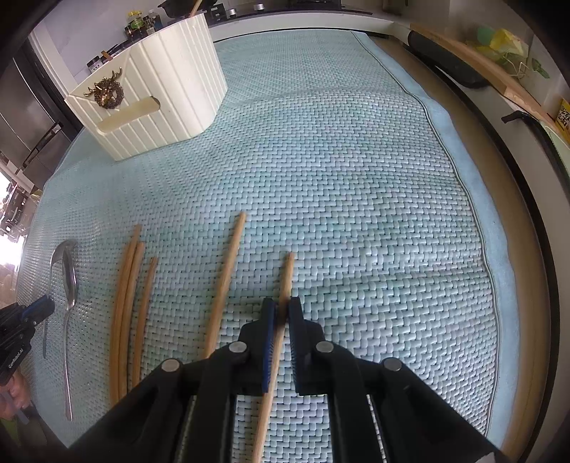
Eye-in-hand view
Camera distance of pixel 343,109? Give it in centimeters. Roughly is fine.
around 19 cm
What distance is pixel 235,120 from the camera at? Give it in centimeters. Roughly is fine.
around 20 cm
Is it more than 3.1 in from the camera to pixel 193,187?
yes
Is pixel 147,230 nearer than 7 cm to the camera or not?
no
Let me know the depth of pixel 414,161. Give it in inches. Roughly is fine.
around 6 in
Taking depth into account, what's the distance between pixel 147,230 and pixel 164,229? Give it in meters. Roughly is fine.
around 0.02 m
